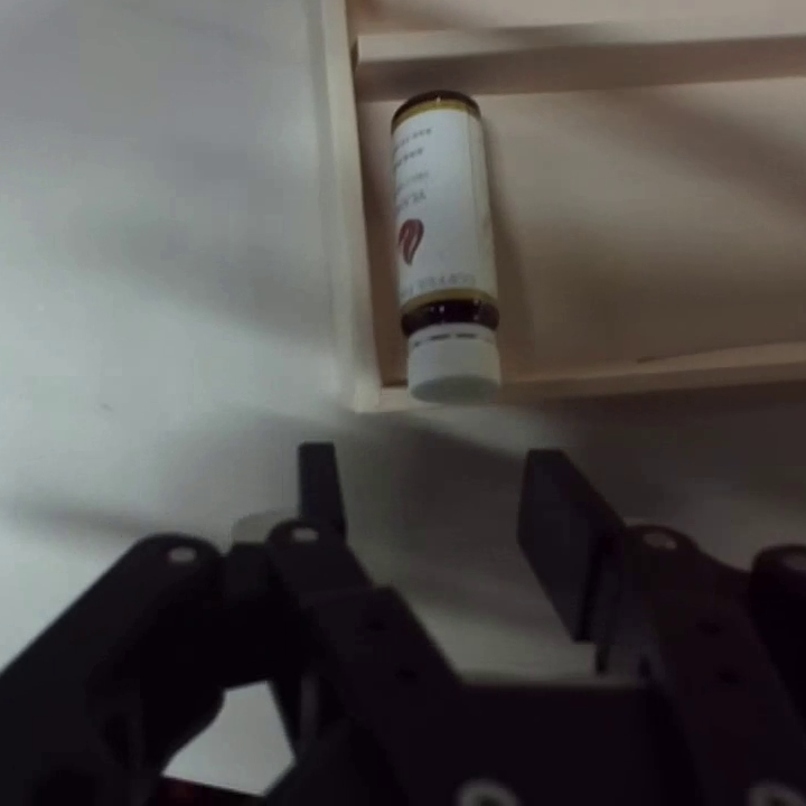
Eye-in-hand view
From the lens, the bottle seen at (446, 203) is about 21 cm away.
